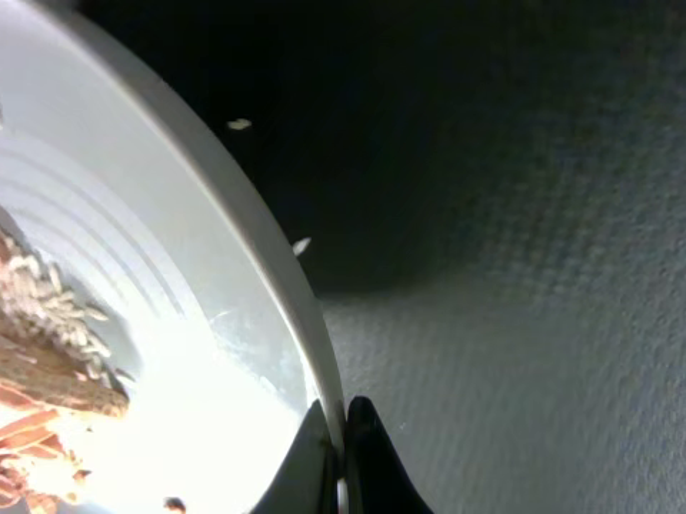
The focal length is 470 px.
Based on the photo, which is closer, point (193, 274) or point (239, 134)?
point (193, 274)

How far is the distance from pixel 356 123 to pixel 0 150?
9.1 centimetres

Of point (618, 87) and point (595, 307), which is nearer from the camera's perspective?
point (618, 87)

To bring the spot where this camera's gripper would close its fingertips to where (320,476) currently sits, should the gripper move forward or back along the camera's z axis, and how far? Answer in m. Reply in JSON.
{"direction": "back", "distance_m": 0.031}

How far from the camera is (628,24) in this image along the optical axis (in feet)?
0.328

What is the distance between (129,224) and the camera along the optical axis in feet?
0.364

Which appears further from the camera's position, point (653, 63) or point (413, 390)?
point (413, 390)

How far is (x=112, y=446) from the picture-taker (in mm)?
139

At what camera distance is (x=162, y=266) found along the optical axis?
0.370 ft

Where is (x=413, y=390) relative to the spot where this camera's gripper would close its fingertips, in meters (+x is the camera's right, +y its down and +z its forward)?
(0.026, 0.016, 0.077)

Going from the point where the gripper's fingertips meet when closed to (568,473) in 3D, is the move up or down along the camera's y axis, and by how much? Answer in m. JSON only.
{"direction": "down", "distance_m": 0.043}

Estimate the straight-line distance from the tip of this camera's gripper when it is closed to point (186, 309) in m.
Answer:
0.049

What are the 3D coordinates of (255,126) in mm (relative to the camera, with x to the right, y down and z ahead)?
(-28, -41, 146)

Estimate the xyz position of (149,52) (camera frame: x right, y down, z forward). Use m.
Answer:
(-0.061, -0.065, 0.147)

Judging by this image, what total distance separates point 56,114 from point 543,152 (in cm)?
11.6

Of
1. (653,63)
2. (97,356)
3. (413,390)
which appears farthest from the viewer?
(413,390)

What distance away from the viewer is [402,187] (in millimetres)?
137

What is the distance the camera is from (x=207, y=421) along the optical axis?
127mm

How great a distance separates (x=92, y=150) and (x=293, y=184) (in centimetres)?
6.1

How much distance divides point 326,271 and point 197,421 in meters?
0.063

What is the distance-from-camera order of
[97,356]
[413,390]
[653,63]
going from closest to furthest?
1. [653,63]
2. [97,356]
3. [413,390]

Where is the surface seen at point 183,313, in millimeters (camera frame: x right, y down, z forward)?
(-40, 14, 117)

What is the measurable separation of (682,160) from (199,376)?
131 millimetres

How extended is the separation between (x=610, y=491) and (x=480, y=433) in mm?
48

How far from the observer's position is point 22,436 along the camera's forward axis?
14.2 centimetres

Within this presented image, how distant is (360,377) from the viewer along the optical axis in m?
0.180

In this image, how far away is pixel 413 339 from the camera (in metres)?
0.161
